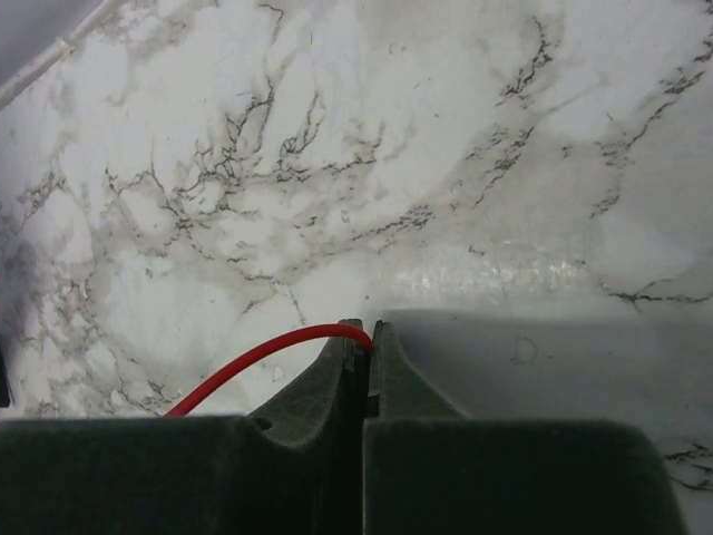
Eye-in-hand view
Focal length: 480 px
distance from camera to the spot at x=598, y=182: 11 cm
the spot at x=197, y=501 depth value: 3 cm
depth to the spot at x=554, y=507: 3 cm
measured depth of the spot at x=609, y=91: 11 cm
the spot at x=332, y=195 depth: 17 cm
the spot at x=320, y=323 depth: 17 cm
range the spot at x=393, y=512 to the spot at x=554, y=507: 1 cm
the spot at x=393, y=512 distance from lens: 3 cm
